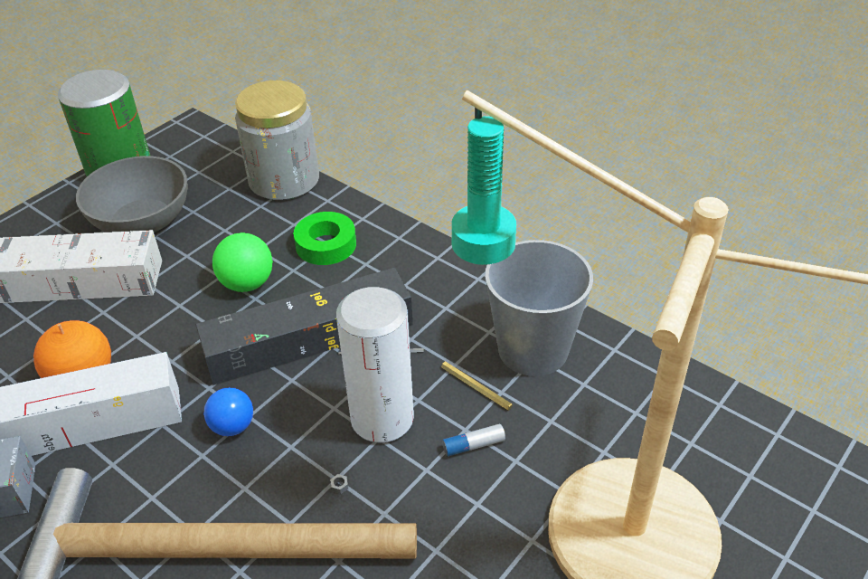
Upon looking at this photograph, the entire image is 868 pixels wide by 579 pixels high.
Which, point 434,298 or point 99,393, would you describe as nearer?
point 99,393

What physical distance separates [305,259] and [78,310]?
0.223 m

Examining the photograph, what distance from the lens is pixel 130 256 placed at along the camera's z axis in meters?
0.859

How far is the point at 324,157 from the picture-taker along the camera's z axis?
255.2 centimetres

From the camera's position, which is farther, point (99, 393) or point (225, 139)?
point (225, 139)

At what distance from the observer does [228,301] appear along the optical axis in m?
0.871

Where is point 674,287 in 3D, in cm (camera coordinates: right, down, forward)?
(11.5, -0.1, 43.1)

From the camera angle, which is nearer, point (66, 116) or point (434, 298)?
point (434, 298)

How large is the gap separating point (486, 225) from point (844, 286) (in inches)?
73.38

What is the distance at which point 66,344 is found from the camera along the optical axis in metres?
0.757

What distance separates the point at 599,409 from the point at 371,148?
75.18 inches

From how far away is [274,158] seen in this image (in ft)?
3.082

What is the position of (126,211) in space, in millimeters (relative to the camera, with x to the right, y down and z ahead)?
(-332, -84, 971)

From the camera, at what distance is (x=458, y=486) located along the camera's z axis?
28.05 inches

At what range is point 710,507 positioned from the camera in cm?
67.8

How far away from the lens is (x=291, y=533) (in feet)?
2.154

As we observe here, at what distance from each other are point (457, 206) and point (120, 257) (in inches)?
61.87
